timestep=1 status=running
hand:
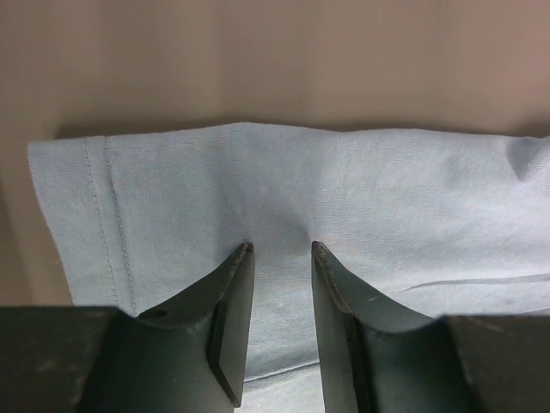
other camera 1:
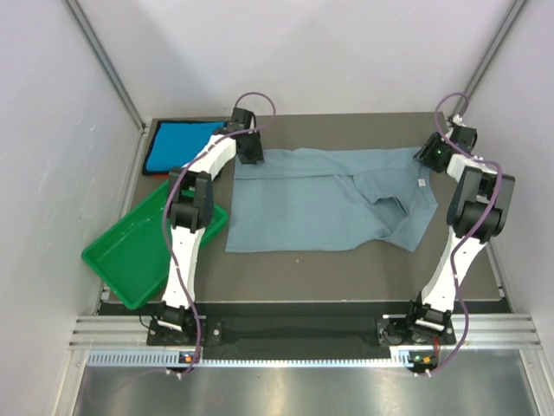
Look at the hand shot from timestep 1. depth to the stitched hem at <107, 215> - 5.0 inches
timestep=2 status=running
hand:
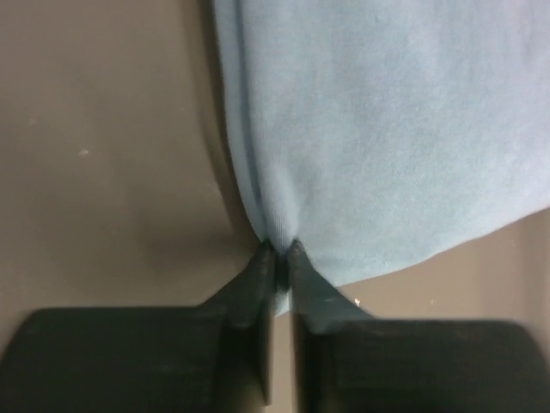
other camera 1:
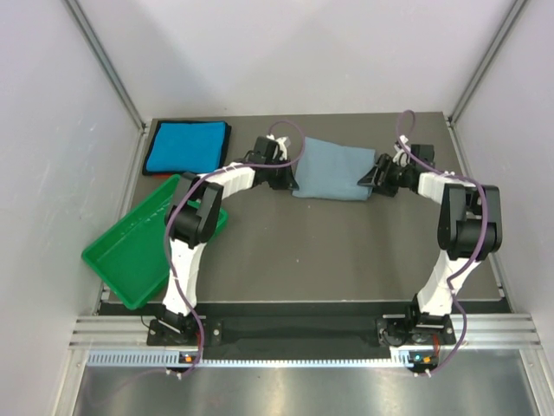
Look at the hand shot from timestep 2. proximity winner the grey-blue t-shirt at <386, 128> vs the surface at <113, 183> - the surface at <113, 183>
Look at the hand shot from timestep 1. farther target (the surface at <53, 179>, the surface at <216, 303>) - the surface at <53, 179>
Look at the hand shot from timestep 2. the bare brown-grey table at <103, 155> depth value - 4.3 inches
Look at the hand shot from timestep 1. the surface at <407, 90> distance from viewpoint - 5.7 inches
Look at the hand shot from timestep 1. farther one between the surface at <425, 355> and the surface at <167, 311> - the surface at <167, 311>
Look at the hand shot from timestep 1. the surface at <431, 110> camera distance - 5.9 inches
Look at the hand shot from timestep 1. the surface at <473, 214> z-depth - 6.8 inches
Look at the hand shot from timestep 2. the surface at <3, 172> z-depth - 3.8 inches
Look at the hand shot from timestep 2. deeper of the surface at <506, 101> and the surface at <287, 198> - the surface at <506, 101>
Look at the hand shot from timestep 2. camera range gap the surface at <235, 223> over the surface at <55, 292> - 1.2 inches
